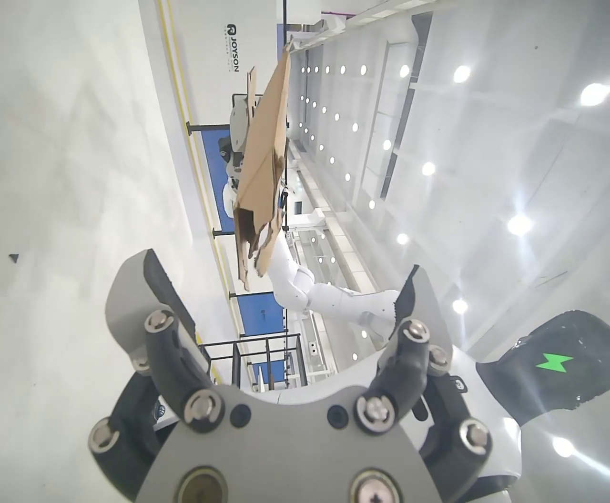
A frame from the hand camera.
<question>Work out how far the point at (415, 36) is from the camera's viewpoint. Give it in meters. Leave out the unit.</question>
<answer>4.18</answer>
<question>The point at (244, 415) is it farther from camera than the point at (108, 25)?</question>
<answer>no</answer>
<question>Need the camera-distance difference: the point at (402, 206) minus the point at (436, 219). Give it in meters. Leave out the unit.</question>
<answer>0.74</answer>
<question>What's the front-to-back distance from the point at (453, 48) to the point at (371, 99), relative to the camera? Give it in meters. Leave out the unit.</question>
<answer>1.87</answer>
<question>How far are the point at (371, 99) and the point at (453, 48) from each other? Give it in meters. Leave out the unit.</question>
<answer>2.07</answer>
